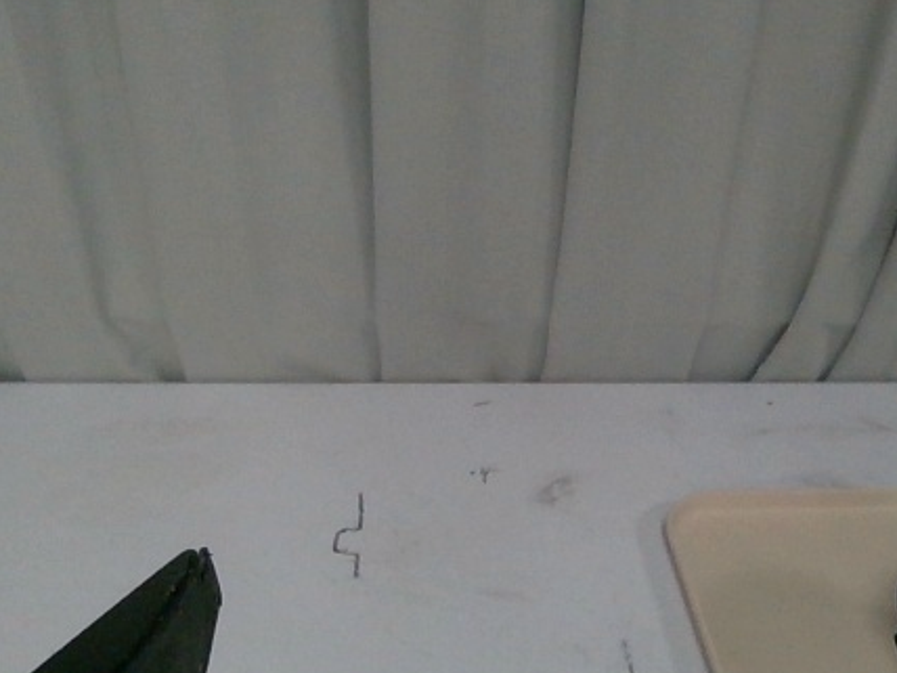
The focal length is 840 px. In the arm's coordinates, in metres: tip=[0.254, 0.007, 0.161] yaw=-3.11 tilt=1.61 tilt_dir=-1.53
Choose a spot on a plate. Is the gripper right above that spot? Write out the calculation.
Plate: pixel (782, 661)
Going straight down, the gripper lands: below the image
Error right in the image: about 0.154 m
Error up in the image: about 0.216 m
Image right, in the arm's axes = (cos(yaw), sin(yaw)) = (cos(-3.11), sin(-3.11)) = (-1.000, -0.032)
Image up, in the arm's axes = (-sin(yaw), cos(yaw)) = (0.032, -1.000)
Move = error right * image right + error up * image up = 0.154 * (-1.000, -0.032) + 0.216 * (0.032, -1.000) = (-0.147, -0.221) m
New position = tip + move = (0.254, 0.007) + (-0.147, -0.221) = (0.107, -0.214) m
Length of the move = sqrt((-0.147)^2 + (-0.221)^2) = 0.265 m
Lined up (within 0.02 m)? 0.265 >= 0.02, so no
